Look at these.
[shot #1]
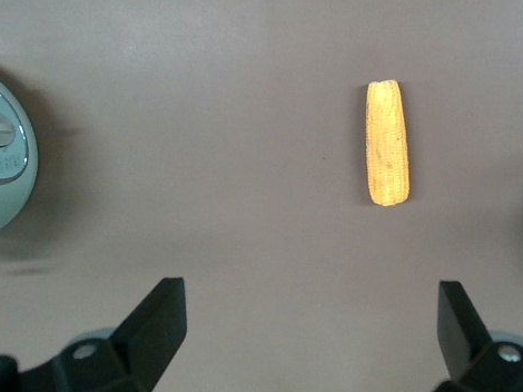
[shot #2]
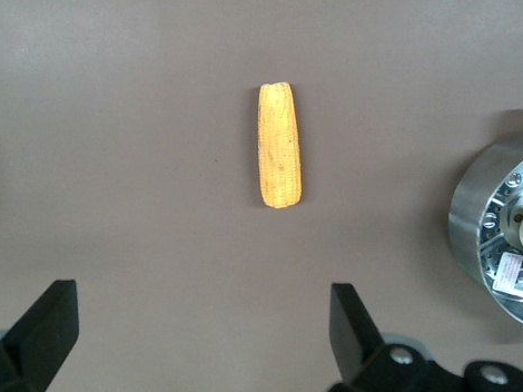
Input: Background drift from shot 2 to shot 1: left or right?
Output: right
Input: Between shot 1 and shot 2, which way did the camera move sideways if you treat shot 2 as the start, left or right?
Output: left
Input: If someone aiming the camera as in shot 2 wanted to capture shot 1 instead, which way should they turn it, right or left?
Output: left
